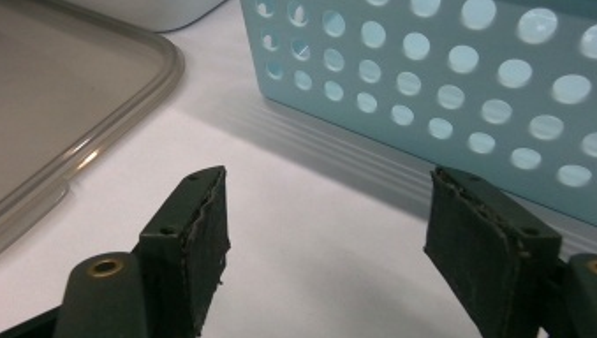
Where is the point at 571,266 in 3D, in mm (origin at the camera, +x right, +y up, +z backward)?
(45, -16, -64)

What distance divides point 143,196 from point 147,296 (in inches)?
4.04

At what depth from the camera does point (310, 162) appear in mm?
163

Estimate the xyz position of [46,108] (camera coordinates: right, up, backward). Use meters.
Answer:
(-0.129, 0.031, -0.194)

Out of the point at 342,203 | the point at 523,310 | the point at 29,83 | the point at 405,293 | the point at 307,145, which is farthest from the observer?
the point at 29,83

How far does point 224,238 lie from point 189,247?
0.97 inches

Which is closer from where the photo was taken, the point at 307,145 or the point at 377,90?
the point at 377,90

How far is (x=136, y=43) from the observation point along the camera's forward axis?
22.2cm

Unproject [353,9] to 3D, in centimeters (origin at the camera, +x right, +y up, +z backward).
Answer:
(1.8, 5.2, -12.5)

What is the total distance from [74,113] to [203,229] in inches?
6.02

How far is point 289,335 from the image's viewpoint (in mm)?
119

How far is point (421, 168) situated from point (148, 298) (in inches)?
4.85

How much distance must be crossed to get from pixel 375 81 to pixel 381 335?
0.286 feet

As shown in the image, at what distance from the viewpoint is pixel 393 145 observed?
0.162 metres

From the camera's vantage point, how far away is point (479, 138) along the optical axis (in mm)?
134

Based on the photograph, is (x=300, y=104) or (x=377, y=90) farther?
(x=300, y=104)

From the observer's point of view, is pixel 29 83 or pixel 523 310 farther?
pixel 29 83

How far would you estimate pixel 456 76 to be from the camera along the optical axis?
122mm

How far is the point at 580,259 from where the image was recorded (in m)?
0.065

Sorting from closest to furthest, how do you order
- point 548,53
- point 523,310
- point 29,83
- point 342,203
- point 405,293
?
point 523,310, point 548,53, point 405,293, point 342,203, point 29,83

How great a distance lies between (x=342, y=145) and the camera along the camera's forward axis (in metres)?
0.168

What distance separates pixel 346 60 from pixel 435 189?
68 mm

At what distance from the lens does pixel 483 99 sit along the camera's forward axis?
4.84 inches
